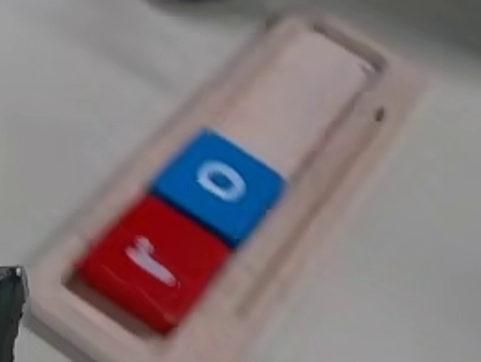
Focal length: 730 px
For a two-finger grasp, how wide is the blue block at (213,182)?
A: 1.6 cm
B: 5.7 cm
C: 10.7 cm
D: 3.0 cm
D
